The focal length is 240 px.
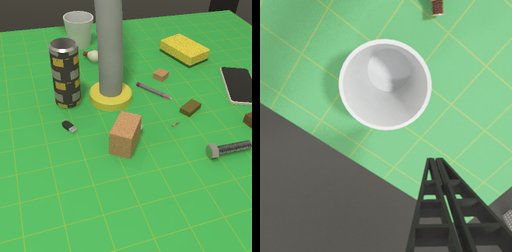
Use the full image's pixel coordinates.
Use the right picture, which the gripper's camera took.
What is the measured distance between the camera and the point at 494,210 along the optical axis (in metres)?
1.339

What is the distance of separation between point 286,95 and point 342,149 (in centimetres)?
9.5

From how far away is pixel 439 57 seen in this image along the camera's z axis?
0.258m

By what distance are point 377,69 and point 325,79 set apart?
6.4 centimetres

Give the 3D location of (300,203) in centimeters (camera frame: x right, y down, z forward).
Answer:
(-49.7, 45.2, 139.2)

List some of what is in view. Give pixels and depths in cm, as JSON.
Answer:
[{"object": "cup", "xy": [385, 84], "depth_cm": 27.0}]

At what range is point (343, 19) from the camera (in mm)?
248

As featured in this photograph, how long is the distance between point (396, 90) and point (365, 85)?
0.130ft

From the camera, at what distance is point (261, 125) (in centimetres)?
119.2

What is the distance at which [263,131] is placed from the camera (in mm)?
1203

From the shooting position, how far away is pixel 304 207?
140.1 cm

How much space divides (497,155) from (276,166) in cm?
124.1

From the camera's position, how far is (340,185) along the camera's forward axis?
4.336 feet

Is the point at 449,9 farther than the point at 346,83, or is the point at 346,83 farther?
the point at 449,9

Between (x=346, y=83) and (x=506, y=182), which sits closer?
(x=346, y=83)

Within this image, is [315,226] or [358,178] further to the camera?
[315,226]

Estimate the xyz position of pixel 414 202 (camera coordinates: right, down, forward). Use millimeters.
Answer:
(167, 437, 1344)

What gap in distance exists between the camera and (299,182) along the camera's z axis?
1.327 metres
